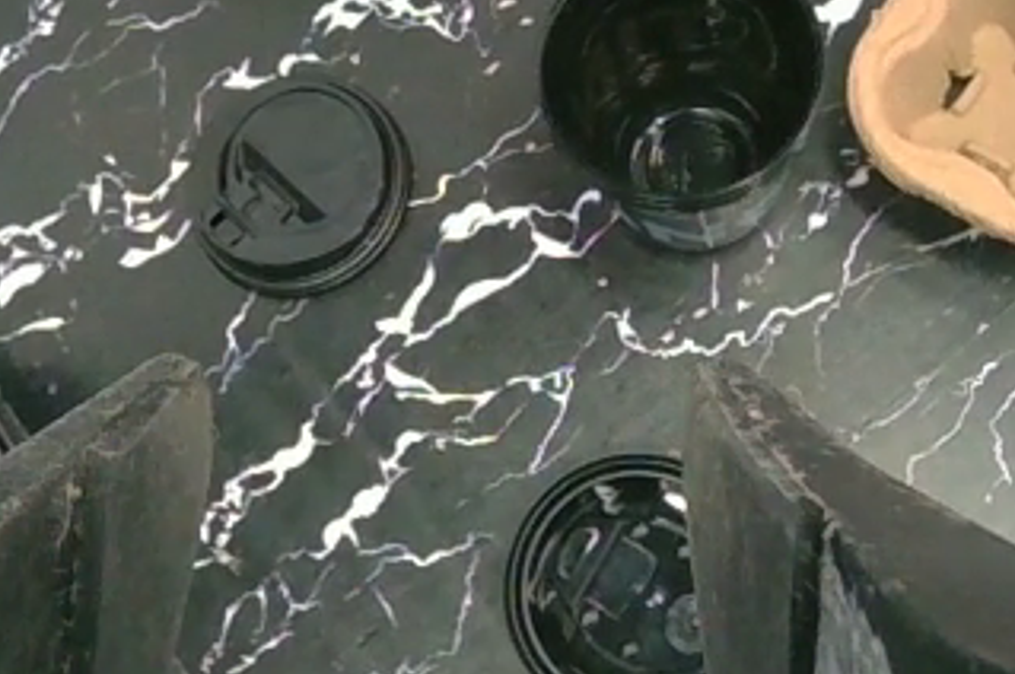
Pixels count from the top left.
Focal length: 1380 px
Turned a quarter turn counterclockwise, would the black lid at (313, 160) sit above the dark cup in the picture? No.
Would the test x > width / 2 evaluate to true for the dark cup? Yes.
